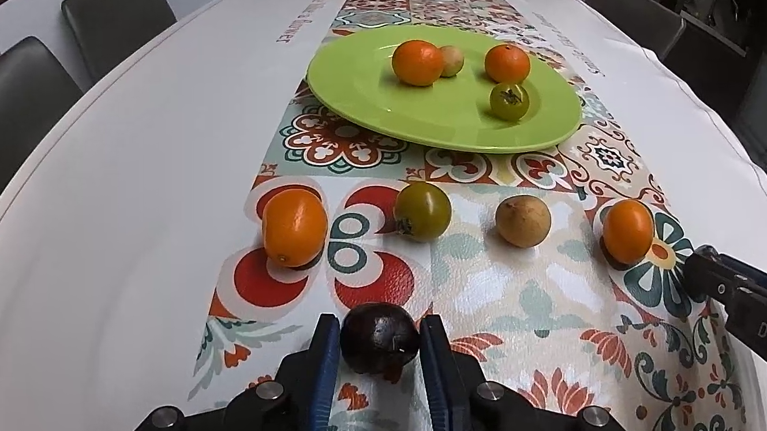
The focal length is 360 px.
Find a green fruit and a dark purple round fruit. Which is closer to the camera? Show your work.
Green fruit: pixel (423, 208), depth ≈ 15.9 cm
Dark purple round fruit: pixel (381, 338), depth ≈ 11.7 cm
Depths: 11.7 < 15.9
Answer: dark purple round fruit
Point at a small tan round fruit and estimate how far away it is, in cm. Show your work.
Pixel: (522, 218)
Opposite edges: (519, 195), (528, 247)
Span in the image = √((528 − 519)² + (247 − 195)²) = 53 px
Actual span ≈ 2.5 cm
Distance from the camera = focal length × actual span / span in the image = 360 × 2.5 / 53 = 17.0 cm
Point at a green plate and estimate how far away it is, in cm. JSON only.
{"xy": [349, 75], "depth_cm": 26.1}
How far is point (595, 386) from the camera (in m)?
0.12
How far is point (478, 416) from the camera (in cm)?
7.4
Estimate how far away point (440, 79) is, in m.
0.28
